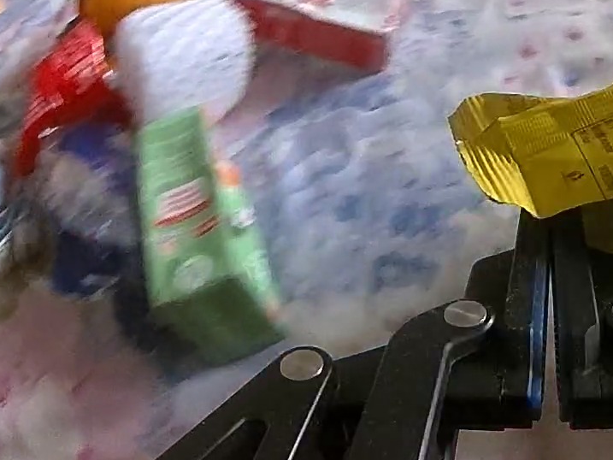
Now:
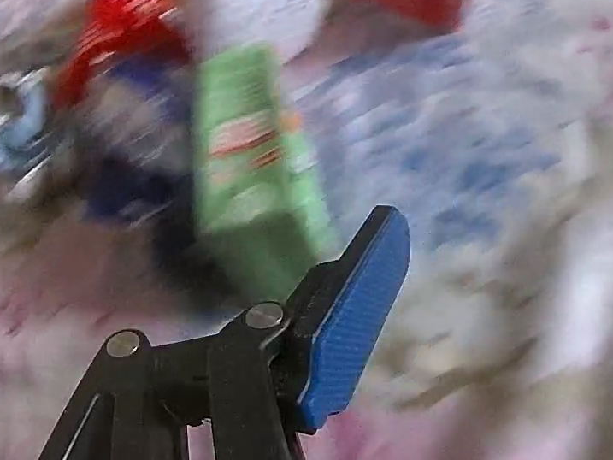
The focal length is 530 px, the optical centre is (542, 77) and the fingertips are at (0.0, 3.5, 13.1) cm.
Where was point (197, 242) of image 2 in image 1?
[151, 311]
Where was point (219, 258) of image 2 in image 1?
[173, 324]
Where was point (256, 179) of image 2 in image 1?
[197, 248]
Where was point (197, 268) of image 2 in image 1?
[157, 332]
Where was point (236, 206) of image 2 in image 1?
[182, 275]
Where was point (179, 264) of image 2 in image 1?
[142, 329]
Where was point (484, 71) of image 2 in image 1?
[413, 109]
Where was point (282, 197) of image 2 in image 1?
[223, 263]
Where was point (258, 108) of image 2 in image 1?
[195, 174]
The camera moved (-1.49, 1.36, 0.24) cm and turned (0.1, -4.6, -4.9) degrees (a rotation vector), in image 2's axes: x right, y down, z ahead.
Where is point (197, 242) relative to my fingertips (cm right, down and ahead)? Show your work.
In image 1: (151, 311)
Lens distortion: too large to triangulate
Depth by eye ≈ 14.1 cm
Right of the camera ≈ -11.4 cm
Down from the camera ≈ 5.4 cm
From the fingertips = (right, down, depth) − fingertips = (-11.4, 5.4, 14.1) − (0.0, 3.5, 13.1) = (-11.4, 1.9, 1.0) cm
If I closed now, would that point be between the fingertips? no
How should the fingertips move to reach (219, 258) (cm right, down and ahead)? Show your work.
In image 1: (173, 324)
Lens distortion: too large to triangulate
Depth by eye ≈ 12.4 cm
Right of the camera ≈ -9.2 cm
Down from the camera ≈ 5.2 cm
From the fingertips = (right, down, depth) − fingertips = (-9.2, 5.2, 12.4) − (0.0, 3.5, 13.1) = (-9.2, 1.7, -0.7) cm
If I closed now, would that point be between the fingertips? no
